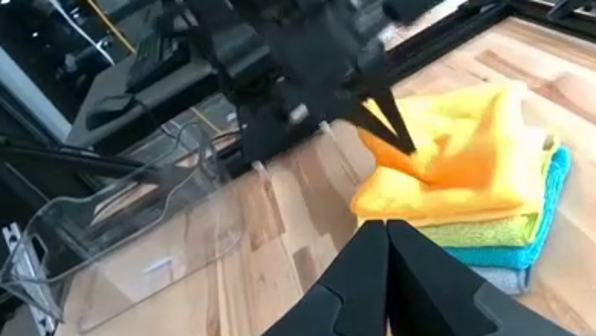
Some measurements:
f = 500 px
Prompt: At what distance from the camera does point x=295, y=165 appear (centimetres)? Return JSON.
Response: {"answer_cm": 64.4}

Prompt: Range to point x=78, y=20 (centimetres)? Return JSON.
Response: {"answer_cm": 348.9}

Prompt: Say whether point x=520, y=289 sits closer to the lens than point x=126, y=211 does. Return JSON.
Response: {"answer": true}

